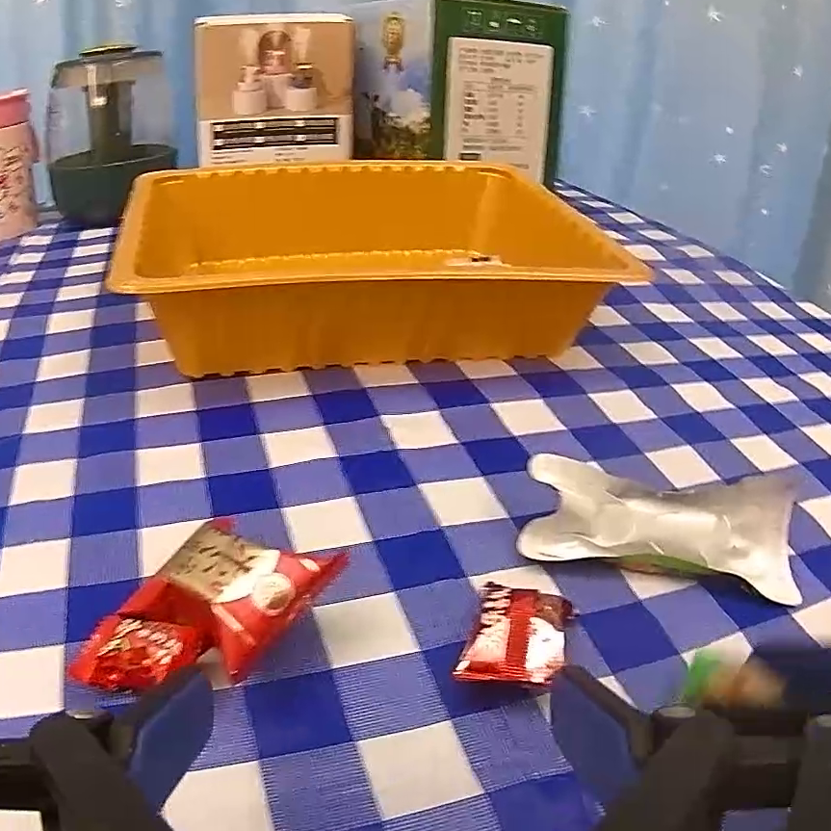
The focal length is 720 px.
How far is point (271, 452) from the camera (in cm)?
30.7
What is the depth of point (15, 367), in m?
0.362
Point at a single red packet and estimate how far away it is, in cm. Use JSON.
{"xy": [514, 640], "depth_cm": 21.1}
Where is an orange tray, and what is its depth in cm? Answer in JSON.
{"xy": [375, 318], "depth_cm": 34.6}
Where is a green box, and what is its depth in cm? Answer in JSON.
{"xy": [495, 87], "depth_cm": 50.8}
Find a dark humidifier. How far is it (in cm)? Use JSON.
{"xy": [110, 135], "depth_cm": 56.8}
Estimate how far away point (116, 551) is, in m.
0.253
